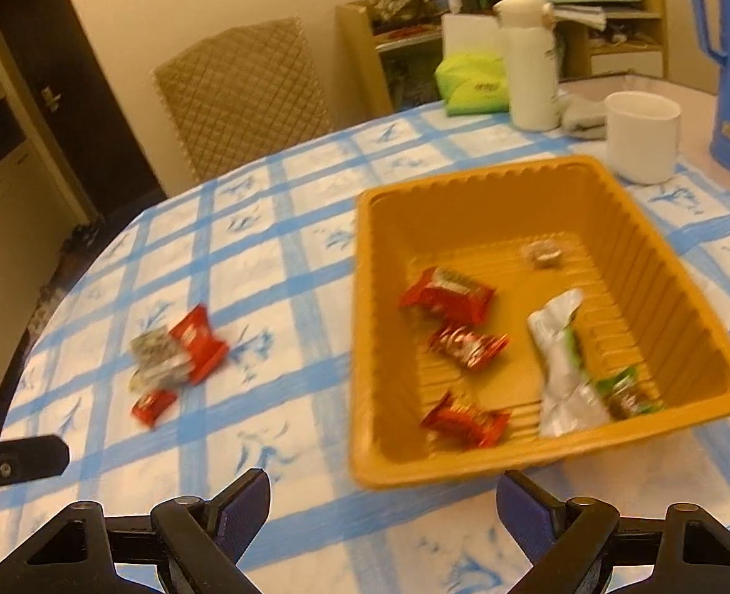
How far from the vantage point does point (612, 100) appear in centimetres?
42.9

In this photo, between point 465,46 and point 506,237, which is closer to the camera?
point 506,237

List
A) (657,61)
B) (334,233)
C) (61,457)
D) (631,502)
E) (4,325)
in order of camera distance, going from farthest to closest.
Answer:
1. (4,325)
2. (657,61)
3. (334,233)
4. (631,502)
5. (61,457)

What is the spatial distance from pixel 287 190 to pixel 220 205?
0.109m

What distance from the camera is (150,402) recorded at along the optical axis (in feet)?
1.173

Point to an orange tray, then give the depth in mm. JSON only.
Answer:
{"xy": [379, 333], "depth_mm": 285}

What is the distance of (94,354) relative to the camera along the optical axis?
1.538 ft

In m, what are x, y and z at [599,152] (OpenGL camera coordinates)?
(0.278, 0.183, -0.499)

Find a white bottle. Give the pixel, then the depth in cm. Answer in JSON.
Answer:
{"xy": [532, 63], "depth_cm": 51.5}

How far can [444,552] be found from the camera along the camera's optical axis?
225 millimetres

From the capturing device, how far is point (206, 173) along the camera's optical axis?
1.280m

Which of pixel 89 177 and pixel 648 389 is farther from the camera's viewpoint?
pixel 89 177

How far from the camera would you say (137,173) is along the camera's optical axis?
114.11 inches

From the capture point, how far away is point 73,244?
2643 mm

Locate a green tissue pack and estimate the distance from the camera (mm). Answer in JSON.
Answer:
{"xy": [473, 85], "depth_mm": 627}

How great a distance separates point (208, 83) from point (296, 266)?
96.6 cm

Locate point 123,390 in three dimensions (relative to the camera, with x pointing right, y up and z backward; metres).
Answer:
(-0.236, -0.083, -0.406)

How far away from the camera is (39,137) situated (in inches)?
96.13

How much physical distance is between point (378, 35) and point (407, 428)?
1135 millimetres

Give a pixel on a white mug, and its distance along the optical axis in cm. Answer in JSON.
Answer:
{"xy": [642, 135], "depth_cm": 39.4}

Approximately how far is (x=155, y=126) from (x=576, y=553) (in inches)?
63.36

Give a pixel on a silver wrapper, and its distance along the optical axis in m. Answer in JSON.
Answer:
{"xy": [561, 364], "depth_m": 0.270}
